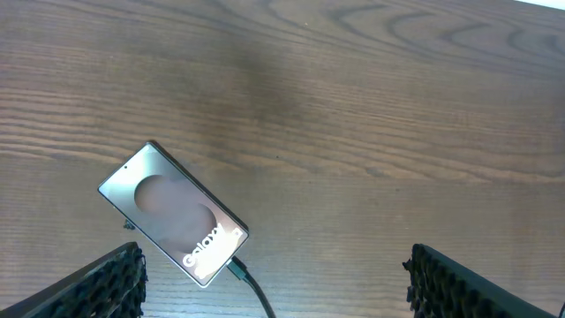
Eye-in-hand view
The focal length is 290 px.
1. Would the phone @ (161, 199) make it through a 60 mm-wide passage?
No.
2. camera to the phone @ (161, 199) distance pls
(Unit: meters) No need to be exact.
Roughly 0.33 m.
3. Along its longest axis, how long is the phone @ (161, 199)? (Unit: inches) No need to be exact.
Roughly 6 in.
